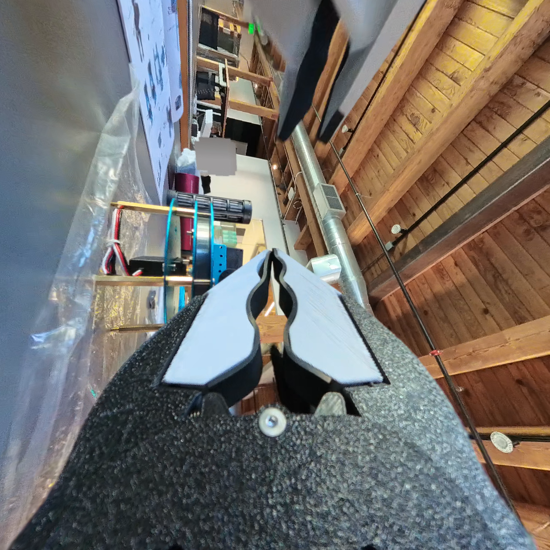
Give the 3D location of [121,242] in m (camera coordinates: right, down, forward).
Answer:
(-0.137, -0.029, 0.207)

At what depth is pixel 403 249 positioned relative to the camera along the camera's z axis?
3167mm

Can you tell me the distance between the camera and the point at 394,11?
9.6 cm

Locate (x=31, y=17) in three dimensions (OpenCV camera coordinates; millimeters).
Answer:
(-97, -103, 92)

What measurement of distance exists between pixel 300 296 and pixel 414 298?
3.392 m

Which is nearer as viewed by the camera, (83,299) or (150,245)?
(83,299)

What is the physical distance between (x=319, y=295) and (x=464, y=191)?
10.626ft

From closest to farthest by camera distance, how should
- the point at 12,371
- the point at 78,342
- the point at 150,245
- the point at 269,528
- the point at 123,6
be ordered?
the point at 269,528 < the point at 12,371 < the point at 78,342 < the point at 123,6 < the point at 150,245

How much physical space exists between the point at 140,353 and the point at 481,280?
3053 mm

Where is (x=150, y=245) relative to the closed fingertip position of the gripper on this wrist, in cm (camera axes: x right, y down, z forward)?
(-17.8, -2.7, 17.8)

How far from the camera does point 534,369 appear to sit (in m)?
1.863

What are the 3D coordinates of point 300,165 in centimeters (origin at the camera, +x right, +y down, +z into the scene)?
(53.6, -226.7, 477.5)

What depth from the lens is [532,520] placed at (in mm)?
1703

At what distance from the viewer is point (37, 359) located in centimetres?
10.0

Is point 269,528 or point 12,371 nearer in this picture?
point 269,528

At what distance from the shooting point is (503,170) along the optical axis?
2.154 meters

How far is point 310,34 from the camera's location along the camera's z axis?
0.432 ft

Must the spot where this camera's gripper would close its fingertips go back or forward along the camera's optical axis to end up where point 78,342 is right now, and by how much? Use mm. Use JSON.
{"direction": "back", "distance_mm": 20}

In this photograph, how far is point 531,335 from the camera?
172.3 centimetres

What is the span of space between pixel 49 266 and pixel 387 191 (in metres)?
3.550

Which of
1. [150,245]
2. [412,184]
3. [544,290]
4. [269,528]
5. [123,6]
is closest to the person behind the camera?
[269,528]

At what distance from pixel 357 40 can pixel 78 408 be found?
0.785 ft

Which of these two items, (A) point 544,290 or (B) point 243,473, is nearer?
(B) point 243,473

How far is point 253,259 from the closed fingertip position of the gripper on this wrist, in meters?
0.035

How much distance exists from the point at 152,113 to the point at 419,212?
3389 millimetres

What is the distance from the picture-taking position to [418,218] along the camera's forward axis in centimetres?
299.2

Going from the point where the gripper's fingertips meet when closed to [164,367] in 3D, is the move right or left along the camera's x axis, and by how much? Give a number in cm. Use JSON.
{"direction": "left", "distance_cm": 3.1}
